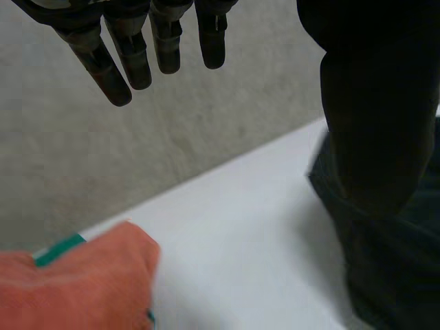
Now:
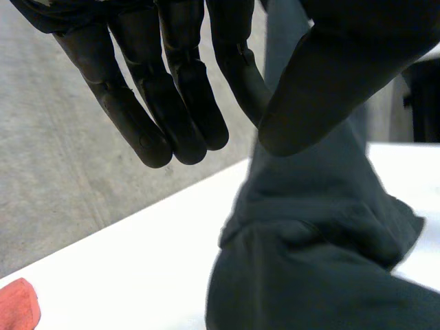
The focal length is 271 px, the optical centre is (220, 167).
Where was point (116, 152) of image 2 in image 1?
[196, 112]
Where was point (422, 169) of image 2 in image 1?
out of view
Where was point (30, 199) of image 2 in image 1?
[124, 153]
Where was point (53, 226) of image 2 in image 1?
[142, 179]
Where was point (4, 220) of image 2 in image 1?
[104, 170]
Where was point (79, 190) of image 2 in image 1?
[164, 147]
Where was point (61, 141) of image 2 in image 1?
[150, 99]
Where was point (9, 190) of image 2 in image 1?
[108, 143]
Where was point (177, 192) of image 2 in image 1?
[247, 152]
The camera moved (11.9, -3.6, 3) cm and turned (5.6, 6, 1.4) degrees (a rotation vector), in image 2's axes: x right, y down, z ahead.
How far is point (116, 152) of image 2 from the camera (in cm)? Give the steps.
Match in image 1: (196, 112)
Lens distortion: small
Without the rotation = (196, 112) rotated by (-5.6, -6, -1.4) degrees = (167, 139)
Shift in x = 167 - 116 = 51 px
Pixels from centre = 167 - 220 = -53 px
Depth = (focal length · move right - pixels from centre · move ahead) / shift = (271 · 11.9 - (-53) · 3) / 51 = (3224.9 - (-159)) / 51 = 3383.9 / 51 = 66.4 cm
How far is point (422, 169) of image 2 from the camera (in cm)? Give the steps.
Match in image 1: out of view, so can't triangulate
Estimated depth ≈ 54.8 cm
